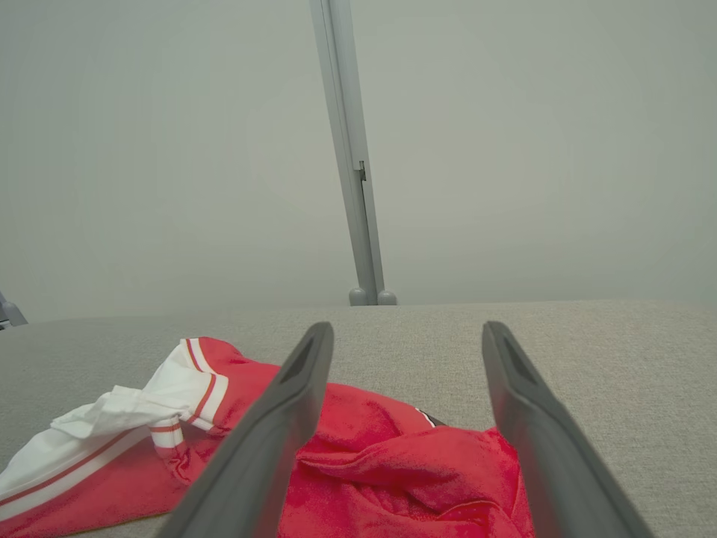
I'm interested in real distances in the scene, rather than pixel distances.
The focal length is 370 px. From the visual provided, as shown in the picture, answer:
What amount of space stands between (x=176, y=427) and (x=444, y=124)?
58.3cm

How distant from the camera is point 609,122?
56.4cm

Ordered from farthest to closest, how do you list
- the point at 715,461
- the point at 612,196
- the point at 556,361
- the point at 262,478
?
the point at 612,196 → the point at 556,361 → the point at 715,461 → the point at 262,478

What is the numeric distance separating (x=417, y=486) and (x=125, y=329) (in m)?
0.482

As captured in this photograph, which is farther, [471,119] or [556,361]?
[471,119]

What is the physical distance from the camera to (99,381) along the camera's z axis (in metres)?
0.400

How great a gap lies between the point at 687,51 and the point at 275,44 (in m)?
0.641

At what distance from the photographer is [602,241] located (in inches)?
25.20

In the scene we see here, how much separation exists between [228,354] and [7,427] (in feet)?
0.694

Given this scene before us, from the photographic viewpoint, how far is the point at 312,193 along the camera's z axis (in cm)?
75.2

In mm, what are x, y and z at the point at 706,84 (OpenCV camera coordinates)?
(526, -285, 509)

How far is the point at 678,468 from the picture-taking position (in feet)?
0.684

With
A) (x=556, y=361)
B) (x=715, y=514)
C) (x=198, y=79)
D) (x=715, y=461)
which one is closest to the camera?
(x=715, y=514)

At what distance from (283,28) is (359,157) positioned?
9.15 inches

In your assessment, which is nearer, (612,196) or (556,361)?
(556,361)

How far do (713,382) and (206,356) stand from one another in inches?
17.85

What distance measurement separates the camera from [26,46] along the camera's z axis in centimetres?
75.9

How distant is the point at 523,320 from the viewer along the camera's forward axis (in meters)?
0.400

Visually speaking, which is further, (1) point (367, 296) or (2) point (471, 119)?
(1) point (367, 296)

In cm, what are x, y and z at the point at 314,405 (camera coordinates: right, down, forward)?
(-1.0, 3.1, 8.3)

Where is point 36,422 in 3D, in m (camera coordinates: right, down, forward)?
(-0.295, 0.141, 0.350)

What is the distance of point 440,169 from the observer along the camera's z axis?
0.663 m

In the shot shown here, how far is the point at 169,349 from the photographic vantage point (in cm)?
44.4
